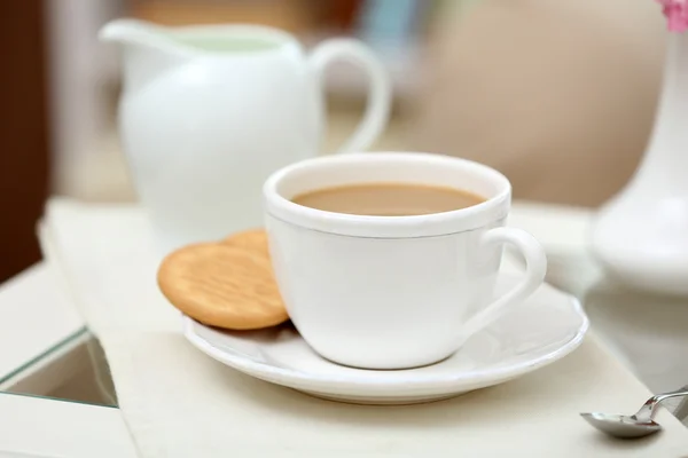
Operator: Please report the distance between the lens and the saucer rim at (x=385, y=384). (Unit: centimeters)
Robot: 49.0 centimeters
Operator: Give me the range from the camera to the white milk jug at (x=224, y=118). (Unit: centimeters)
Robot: 65.7 centimeters
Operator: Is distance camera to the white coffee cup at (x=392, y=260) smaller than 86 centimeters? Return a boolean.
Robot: true
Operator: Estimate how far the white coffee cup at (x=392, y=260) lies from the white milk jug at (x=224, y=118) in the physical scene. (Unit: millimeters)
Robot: 179 millimeters
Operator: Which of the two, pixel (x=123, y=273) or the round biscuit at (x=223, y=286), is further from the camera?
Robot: pixel (x=123, y=273)
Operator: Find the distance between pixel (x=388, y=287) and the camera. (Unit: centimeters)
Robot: 50.9 centimeters
